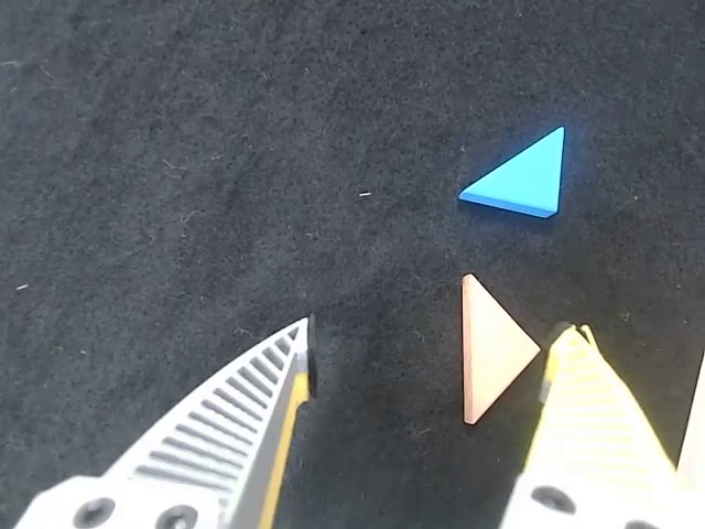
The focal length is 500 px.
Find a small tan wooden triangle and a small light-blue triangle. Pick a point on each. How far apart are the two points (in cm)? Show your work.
Small tan wooden triangle: at (490, 347), depth ≈ 16.4 cm
Small light-blue triangle: at (523, 176), depth ≈ 17.6 cm
Offset across the image ≈ 6.0 cm
Depth offset = 17.6 - 16.4 = 1.2 cm
Straight-line distance = √(offset across the image² + depth offset²) = √(6.0² + 1.2²) = 6.1 cm
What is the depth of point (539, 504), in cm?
7.2
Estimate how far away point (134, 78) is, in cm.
17.2
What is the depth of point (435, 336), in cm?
16.9
